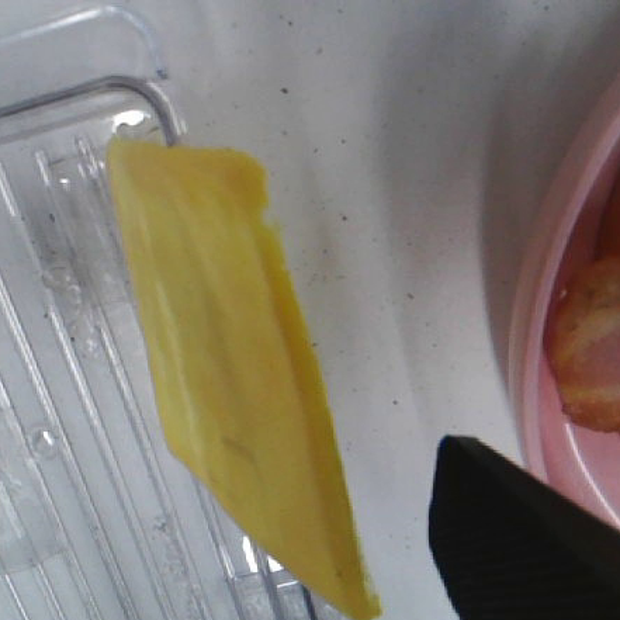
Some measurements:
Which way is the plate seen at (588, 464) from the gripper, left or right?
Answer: Right.
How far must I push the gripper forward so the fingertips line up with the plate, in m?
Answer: 0.044 m.
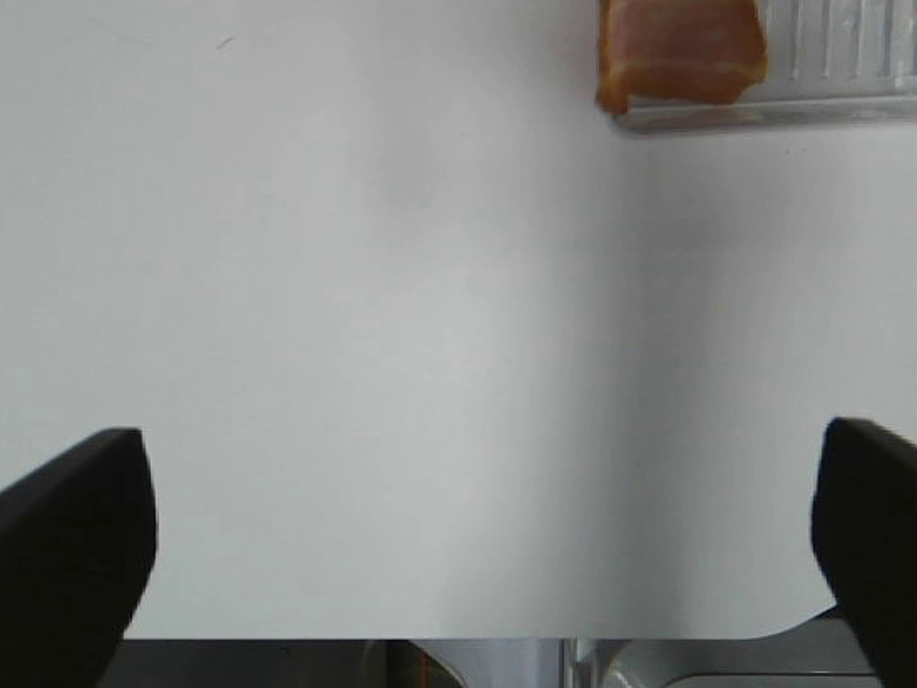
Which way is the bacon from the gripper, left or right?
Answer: Right.
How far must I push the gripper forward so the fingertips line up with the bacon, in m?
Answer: 0.204 m.
